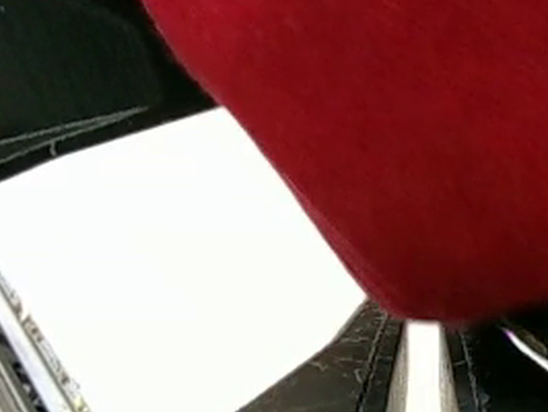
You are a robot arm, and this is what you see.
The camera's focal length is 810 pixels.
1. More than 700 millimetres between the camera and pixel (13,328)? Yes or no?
No.
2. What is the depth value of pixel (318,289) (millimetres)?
331 millimetres.
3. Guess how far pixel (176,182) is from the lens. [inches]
17.3 inches.
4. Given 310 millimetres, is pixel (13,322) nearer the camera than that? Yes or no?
No.
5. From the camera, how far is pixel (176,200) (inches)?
17.0 inches.
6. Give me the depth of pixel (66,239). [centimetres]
48.7 centimetres.
